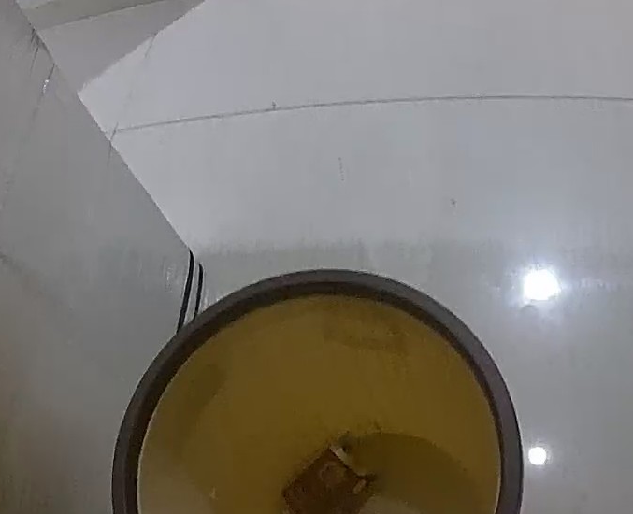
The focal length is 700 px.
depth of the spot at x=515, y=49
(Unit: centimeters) 87.3 centimeters or so.
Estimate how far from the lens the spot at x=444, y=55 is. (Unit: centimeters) Looks like 89.3 centimeters.
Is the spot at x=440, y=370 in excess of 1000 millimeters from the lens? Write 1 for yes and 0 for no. 0
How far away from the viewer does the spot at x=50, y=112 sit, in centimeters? 52.1 centimeters.
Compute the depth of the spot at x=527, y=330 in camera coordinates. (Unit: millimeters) Roughly 667 millimeters from the viewpoint.
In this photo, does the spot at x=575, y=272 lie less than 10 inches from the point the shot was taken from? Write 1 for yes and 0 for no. 0
